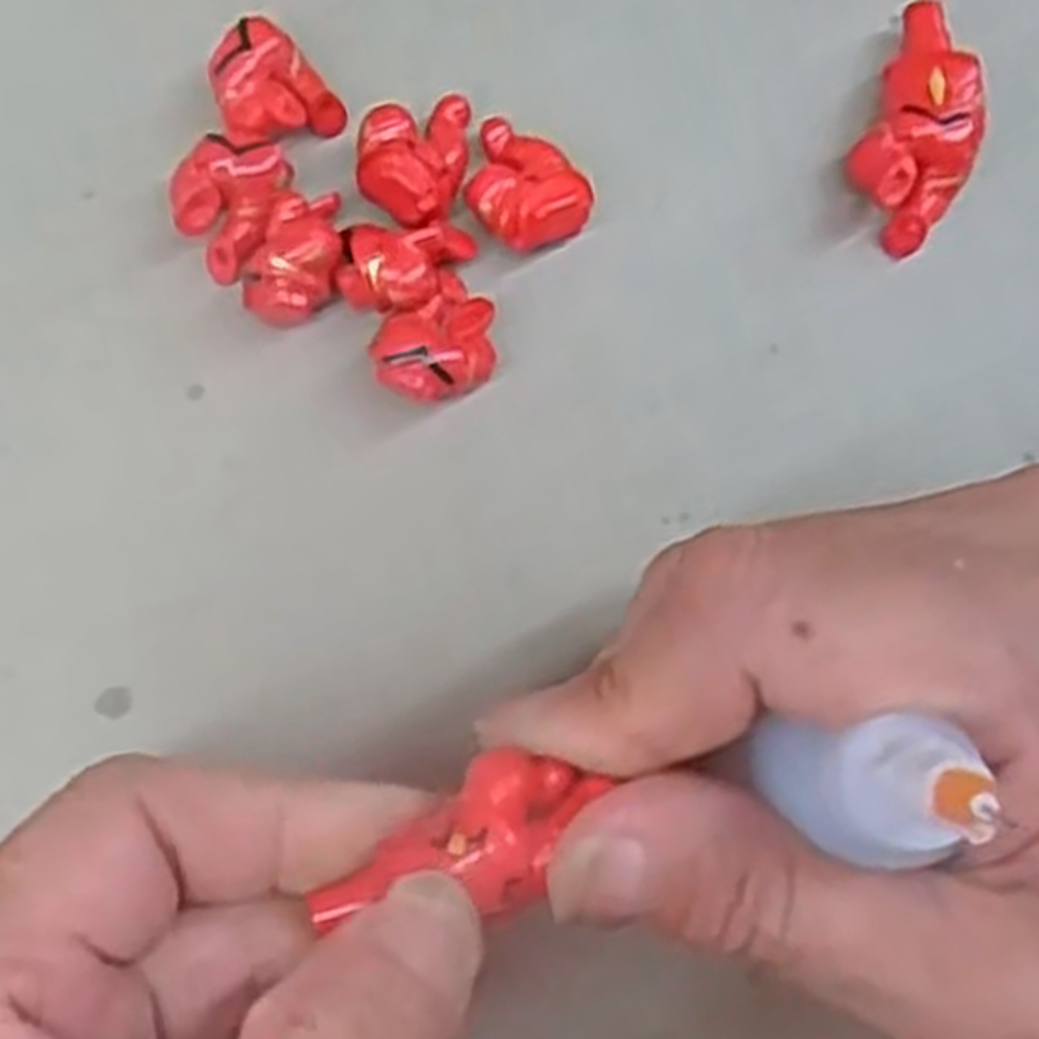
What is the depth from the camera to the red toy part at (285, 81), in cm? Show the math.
Opposite edges: (215, 102), (343, 102)
Actual size across the view ~ 2.2 cm
Apparent size = 343 - 215 = 128 px
Focal length ~ 1480 px
Depth = focal length * actual size / apparent size = 1480 * 2.2 / 128 = 25.4 cm
